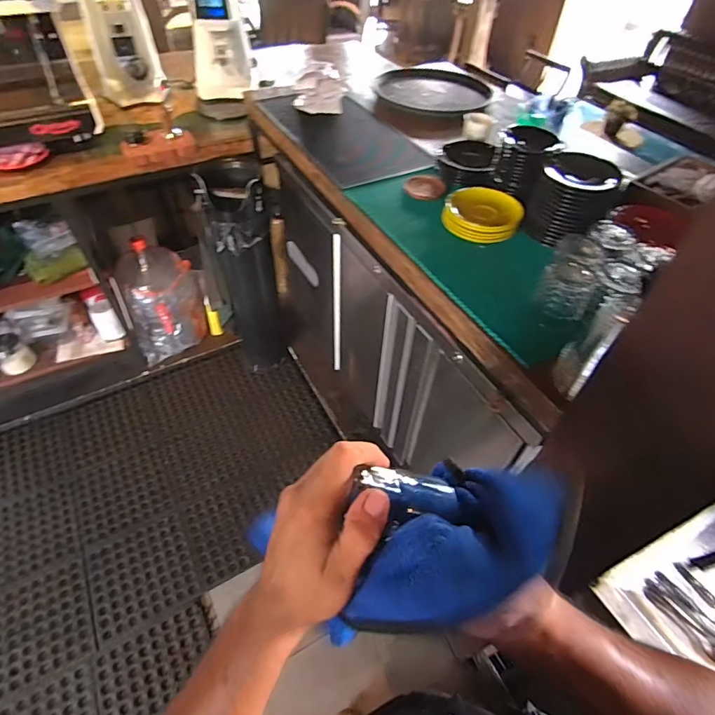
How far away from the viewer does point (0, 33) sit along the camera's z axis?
3.797 feet

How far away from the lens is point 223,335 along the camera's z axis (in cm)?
201.4

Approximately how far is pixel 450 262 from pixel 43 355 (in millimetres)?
1675

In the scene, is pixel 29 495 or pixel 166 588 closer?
pixel 166 588

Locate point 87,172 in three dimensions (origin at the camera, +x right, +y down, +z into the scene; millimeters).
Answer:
(-826, -567, 1343)

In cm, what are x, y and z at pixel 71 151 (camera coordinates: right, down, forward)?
(-87.8, -63.3, 134.7)

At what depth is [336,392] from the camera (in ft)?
5.797

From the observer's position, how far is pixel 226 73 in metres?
1.592

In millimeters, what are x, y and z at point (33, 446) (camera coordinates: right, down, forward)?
(-1229, 336, 1665)

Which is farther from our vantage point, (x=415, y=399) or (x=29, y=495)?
(x=29, y=495)

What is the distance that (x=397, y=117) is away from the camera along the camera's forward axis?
134.3 cm

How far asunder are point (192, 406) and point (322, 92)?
125.5 cm

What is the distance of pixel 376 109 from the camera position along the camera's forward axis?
1.379 metres

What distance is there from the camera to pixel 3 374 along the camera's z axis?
1683 millimetres

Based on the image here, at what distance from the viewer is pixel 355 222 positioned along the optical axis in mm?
1043

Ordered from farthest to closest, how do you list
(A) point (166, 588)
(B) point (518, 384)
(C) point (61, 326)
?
(C) point (61, 326) > (A) point (166, 588) > (B) point (518, 384)

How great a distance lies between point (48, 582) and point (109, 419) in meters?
0.598

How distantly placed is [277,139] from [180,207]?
47.55 inches

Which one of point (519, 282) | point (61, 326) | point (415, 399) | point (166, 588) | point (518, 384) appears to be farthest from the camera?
point (61, 326)

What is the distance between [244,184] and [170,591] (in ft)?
4.254

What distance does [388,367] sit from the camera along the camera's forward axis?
1.245m

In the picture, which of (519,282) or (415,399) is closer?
(519,282)

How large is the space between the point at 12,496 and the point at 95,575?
46.2cm
